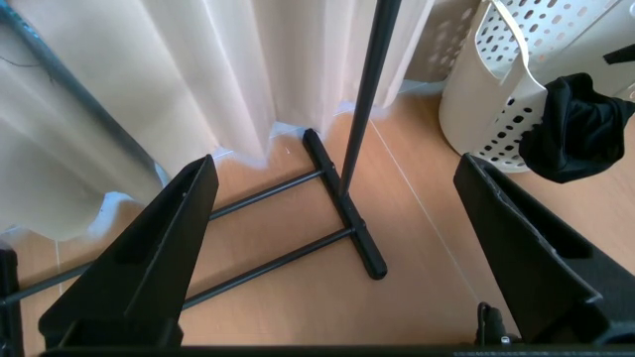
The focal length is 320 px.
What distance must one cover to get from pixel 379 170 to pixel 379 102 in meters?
0.187

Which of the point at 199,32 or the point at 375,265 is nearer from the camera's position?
the point at 199,32

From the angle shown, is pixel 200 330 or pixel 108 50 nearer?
pixel 108 50

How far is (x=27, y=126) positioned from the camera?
0.531 meters

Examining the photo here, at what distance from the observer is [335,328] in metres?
0.686

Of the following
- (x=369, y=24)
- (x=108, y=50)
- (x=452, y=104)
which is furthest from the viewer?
(x=452, y=104)

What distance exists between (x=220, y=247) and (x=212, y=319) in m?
0.157

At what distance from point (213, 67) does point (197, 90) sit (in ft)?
0.322

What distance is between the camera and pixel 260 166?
0.856 m

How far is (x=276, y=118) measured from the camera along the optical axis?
854 mm

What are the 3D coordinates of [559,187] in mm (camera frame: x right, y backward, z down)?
(631, -824, 23)

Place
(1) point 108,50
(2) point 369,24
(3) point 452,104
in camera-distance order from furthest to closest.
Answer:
(3) point 452,104
(2) point 369,24
(1) point 108,50

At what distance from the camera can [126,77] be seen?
490 millimetres

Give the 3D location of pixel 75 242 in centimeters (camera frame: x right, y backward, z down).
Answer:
(-57.0, -76.9, 15.2)

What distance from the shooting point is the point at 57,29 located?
0.374m

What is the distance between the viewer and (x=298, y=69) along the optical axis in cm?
66.2

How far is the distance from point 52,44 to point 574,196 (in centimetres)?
108.4

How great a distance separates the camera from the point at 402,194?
82.1 centimetres

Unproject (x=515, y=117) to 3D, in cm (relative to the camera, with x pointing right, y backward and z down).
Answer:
(39.7, -63.3, -12.2)

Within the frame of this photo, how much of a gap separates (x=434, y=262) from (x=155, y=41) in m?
0.710

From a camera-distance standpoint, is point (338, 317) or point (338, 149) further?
point (338, 149)

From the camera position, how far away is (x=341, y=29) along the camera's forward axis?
2.094 ft

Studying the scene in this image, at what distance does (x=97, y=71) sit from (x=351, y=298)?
24.50 inches
